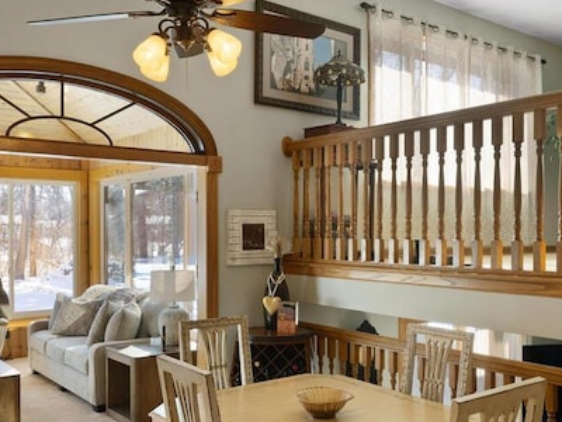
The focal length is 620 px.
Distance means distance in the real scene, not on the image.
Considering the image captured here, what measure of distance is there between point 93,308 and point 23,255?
2.37m

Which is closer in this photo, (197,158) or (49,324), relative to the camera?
(197,158)

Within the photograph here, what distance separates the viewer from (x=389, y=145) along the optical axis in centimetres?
385

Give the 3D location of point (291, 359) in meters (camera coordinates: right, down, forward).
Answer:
(0.07, 1.04, 4.33)

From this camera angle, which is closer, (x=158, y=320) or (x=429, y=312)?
(x=429, y=312)

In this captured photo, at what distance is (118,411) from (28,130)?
2596 millimetres

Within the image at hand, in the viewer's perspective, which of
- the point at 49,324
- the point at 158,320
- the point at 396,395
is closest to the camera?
the point at 396,395

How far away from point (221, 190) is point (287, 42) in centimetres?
134

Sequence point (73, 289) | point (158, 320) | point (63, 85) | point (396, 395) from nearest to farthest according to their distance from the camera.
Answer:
point (396, 395), point (63, 85), point (158, 320), point (73, 289)

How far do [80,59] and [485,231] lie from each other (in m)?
3.86

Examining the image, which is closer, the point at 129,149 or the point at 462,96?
the point at 129,149

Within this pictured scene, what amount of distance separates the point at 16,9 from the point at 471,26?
14.2 ft

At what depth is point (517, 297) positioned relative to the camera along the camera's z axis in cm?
303

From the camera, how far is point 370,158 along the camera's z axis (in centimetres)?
400

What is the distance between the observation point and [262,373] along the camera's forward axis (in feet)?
14.1

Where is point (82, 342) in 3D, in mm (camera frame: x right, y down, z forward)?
(-1961, 1314, 6354)

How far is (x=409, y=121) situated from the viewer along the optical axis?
3.70 m

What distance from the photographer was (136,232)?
793 cm

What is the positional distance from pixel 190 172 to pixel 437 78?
2644mm

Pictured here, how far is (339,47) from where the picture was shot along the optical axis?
17.6 feet

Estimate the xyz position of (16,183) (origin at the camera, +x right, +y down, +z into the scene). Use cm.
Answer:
(-343, -34, 861)

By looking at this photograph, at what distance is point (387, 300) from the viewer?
3.83 metres

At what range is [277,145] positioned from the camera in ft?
16.3
